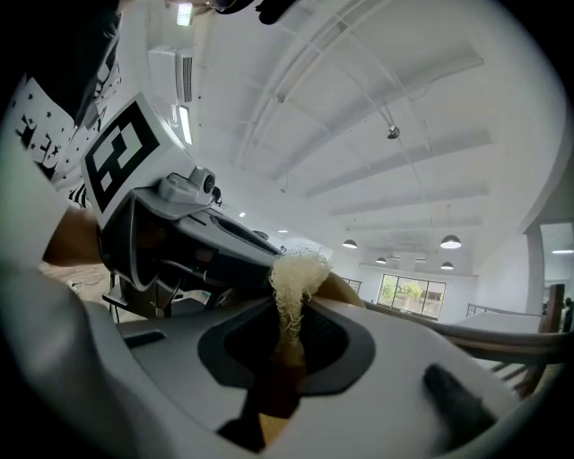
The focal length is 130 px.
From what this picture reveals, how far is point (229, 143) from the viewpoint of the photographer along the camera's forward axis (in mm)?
3353

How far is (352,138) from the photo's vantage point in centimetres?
246.9

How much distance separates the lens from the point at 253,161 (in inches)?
162.90

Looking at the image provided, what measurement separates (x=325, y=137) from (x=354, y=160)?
1049 mm

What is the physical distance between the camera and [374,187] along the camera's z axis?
367.2 cm

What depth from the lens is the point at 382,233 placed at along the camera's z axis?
5513mm

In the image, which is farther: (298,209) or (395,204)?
(298,209)

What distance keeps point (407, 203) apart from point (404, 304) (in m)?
5.457

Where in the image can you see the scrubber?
(295, 279)

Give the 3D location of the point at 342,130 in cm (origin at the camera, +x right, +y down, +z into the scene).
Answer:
(102.1, -192.8, 217.6)

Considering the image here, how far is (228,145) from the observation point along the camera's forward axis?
3424 millimetres

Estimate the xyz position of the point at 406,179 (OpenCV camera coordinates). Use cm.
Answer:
(311.7, -134.3, 281.4)

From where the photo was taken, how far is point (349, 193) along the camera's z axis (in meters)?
4.398

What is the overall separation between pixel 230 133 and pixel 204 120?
78.2 cm

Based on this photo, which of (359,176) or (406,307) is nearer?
(359,176)

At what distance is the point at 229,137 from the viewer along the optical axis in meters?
3.113

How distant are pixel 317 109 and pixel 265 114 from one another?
996 mm

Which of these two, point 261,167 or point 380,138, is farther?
point 261,167
